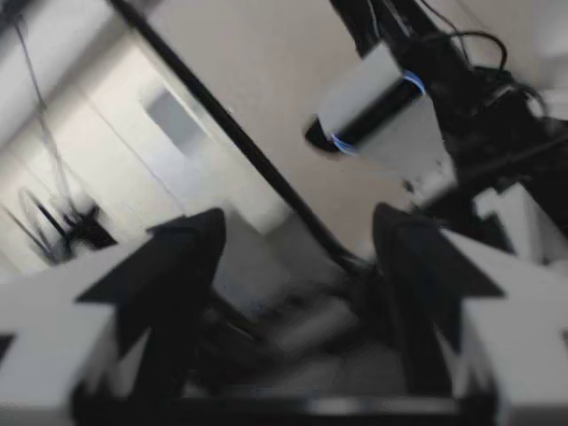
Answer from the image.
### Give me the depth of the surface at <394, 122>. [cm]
approx. 31.9 centimetres

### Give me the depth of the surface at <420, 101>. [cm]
approx. 31.0 centimetres

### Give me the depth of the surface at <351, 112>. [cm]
approx. 31.7 centimetres

